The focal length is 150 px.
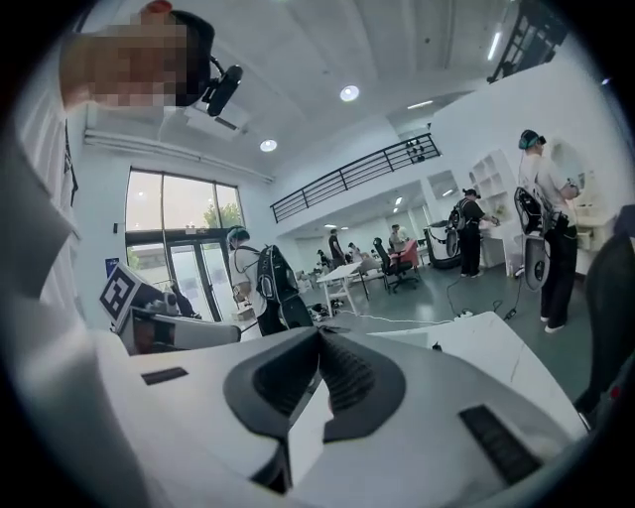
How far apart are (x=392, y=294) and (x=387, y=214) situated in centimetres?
383.6

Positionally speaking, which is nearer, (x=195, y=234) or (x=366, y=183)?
(x=195, y=234)

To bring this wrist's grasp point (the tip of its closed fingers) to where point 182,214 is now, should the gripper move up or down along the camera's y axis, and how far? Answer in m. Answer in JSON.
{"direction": "up", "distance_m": 1.113}

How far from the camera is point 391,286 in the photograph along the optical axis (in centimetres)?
327.4

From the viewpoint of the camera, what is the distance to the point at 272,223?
19.807ft

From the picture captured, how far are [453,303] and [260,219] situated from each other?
6.14 metres

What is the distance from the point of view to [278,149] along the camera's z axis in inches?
190.87

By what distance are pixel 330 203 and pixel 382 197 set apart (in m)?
1.76

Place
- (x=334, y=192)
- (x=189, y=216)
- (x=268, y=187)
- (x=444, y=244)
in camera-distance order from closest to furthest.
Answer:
(x=444, y=244) → (x=189, y=216) → (x=334, y=192) → (x=268, y=187)

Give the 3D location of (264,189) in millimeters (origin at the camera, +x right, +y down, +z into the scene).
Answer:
(-2351, -2735, 6059)

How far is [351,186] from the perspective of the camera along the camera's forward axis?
15.573ft

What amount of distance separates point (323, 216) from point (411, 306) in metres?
3.99

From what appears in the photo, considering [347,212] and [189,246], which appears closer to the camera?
[189,246]

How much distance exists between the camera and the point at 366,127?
163.90 inches

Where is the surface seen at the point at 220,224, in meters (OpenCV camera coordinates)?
(-3.242, -0.892, 4.432)

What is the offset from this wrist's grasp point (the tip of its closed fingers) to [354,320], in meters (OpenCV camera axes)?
(0.636, 1.145, 2.296)

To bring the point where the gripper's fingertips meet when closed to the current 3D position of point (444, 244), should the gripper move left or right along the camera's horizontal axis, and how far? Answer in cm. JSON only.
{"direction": "right", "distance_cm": 299.3}

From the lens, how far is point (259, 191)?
582.8 cm

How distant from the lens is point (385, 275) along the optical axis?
10.545ft

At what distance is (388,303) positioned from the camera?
8.577 ft

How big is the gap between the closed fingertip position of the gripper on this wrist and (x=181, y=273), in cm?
483.7

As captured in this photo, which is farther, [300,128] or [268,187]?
[268,187]

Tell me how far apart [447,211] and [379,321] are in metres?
4.14

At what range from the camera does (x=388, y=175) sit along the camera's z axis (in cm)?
414.6

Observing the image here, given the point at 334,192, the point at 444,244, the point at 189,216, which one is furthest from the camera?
the point at 334,192

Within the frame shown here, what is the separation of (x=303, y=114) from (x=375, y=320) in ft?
19.20

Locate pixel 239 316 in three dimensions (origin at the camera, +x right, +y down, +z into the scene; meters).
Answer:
(-1.931, 1.589, 3.267)
